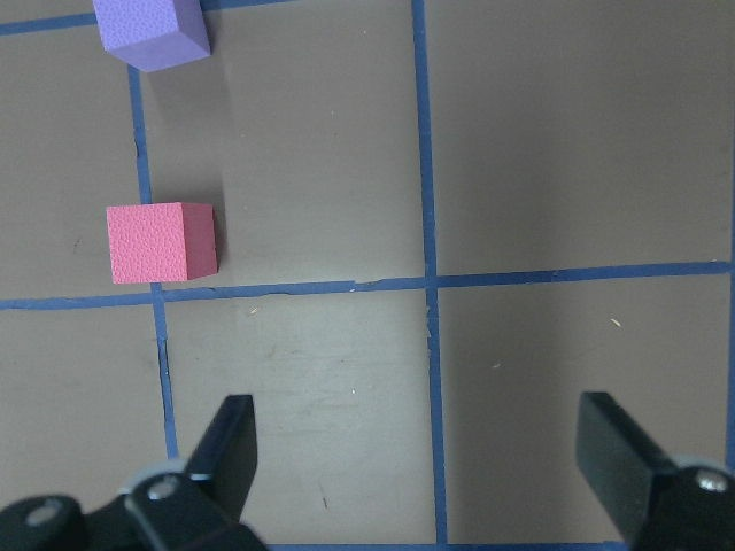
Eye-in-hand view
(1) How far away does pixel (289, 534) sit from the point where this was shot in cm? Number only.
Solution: 48.9
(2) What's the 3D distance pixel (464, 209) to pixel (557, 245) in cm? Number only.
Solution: 8.0
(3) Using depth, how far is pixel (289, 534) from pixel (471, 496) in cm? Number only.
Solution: 16.8
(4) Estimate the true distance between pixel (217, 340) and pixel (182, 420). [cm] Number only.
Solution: 8.4
